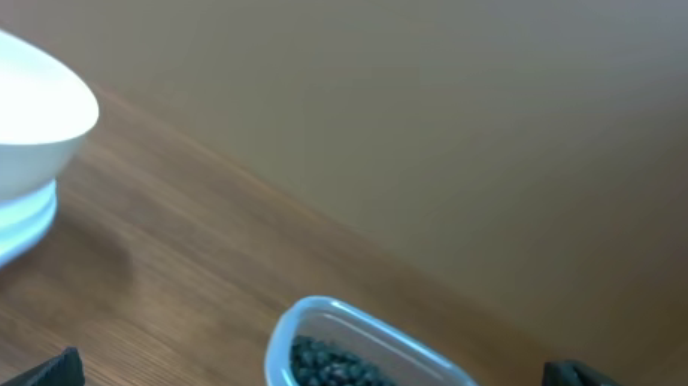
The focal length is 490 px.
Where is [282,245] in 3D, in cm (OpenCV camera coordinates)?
(-6.7, 5.7, 52.0)

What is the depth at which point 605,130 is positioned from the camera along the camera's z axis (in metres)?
0.573

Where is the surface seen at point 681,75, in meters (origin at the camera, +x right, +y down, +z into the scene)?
(0.367, -0.128, 0.546)

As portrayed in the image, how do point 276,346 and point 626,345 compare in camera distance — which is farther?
point 626,345

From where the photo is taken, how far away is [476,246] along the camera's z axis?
2.091 ft

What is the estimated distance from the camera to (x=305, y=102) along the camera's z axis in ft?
1.957

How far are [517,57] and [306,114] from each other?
0.251m

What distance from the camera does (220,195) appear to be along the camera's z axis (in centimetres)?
53.8

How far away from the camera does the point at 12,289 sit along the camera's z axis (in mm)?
293

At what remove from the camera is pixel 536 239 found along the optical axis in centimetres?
62.6

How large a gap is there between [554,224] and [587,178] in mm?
68

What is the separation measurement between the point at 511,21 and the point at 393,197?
0.798ft

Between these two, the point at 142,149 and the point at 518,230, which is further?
the point at 518,230

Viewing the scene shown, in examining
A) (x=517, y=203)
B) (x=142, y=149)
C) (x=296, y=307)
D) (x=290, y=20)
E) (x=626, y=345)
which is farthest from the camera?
(x=626, y=345)

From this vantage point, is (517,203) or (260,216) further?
(517,203)

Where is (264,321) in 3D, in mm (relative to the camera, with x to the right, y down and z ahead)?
(-67, 107, 400)

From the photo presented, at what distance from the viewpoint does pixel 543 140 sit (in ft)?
1.914

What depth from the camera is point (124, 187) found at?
452 millimetres

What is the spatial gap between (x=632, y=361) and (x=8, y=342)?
0.727m

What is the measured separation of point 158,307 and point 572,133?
48.8 centimetres

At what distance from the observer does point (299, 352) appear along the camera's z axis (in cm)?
30.8

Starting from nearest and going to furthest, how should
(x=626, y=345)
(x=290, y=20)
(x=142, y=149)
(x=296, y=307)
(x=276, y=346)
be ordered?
(x=276, y=346) → (x=296, y=307) → (x=142, y=149) → (x=290, y=20) → (x=626, y=345)

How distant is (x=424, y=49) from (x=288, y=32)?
0.523 ft
